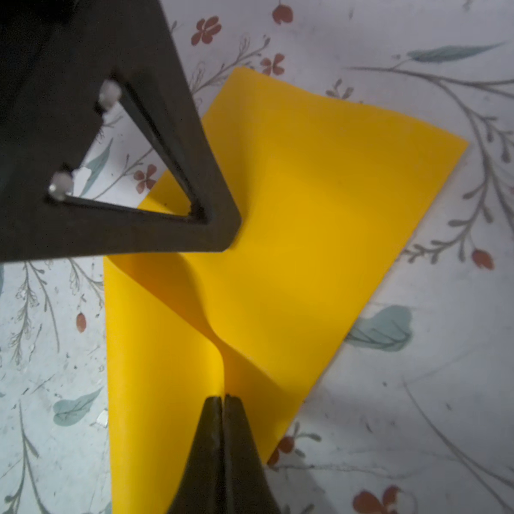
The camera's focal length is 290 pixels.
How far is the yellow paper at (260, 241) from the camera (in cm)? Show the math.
Real span ≈ 16.2 cm
Edge pixels: (111, 475), (350, 103)
Span in pixels = sqrt((350 - 111)^2 + (475 - 103)^2) = 442 px
Depth = focal length * real span / span in pixels = 290 * 16.2 / 442 = 10.6 cm
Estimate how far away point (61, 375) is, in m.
0.127
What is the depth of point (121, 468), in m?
0.107
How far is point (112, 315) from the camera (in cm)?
12.2
